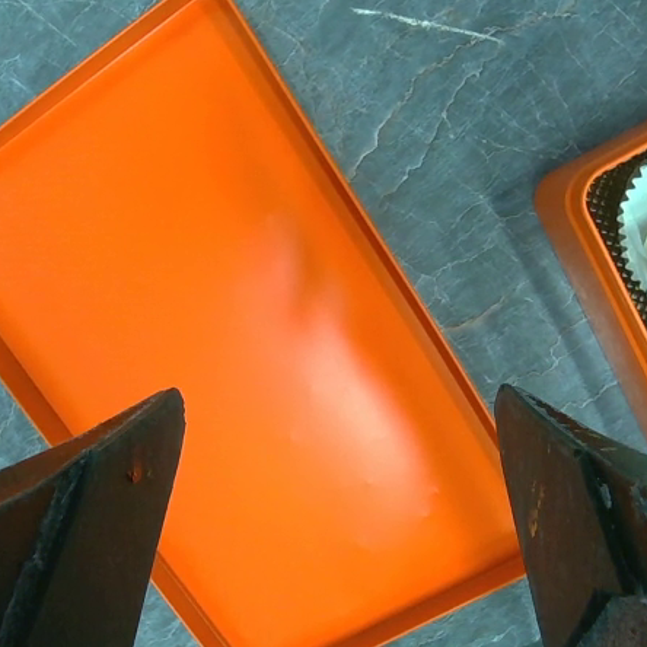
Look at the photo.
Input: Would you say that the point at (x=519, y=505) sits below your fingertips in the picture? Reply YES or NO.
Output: YES
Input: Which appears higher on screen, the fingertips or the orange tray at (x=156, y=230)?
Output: the orange tray at (x=156, y=230)
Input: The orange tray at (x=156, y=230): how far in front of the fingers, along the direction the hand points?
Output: 13.5 cm
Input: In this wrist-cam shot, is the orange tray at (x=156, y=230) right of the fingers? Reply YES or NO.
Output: NO
